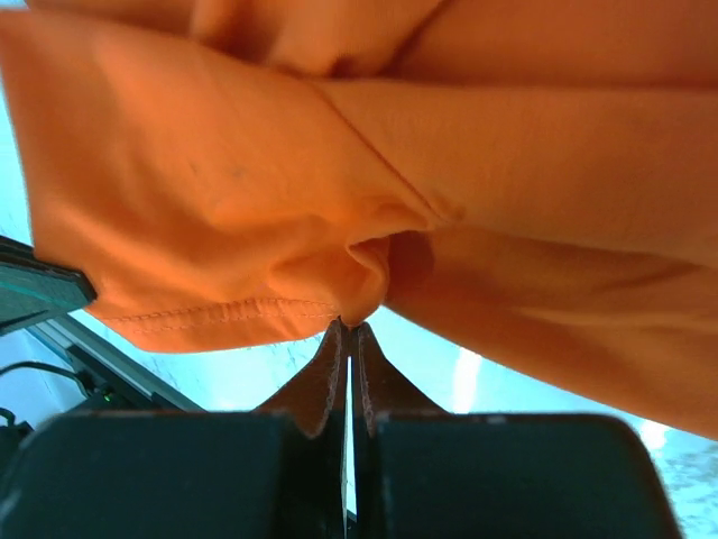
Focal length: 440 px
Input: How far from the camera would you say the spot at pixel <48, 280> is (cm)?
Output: 15.1 cm
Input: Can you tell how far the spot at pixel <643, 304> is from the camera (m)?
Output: 0.102 m
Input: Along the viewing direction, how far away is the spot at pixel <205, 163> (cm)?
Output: 14.1 cm
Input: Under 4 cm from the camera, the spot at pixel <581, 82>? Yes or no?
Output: no
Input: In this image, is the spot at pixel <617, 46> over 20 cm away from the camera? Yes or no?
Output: no
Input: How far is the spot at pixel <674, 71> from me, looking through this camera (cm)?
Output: 8.2 cm
